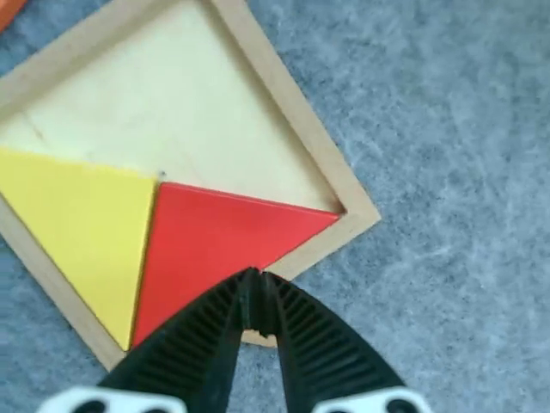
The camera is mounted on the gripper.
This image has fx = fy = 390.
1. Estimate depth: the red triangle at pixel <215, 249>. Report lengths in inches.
Around 5.7 inches.
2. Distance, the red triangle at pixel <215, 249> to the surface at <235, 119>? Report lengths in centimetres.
Around 5.0 centimetres.
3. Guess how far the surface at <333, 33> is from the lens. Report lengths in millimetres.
Estimated at 147 millimetres.
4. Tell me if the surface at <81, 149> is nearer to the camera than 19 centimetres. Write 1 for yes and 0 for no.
1
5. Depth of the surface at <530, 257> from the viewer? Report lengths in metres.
Maybe 0.160 metres.
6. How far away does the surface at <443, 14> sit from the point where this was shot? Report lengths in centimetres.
Roughly 14.9 centimetres from the viewpoint.
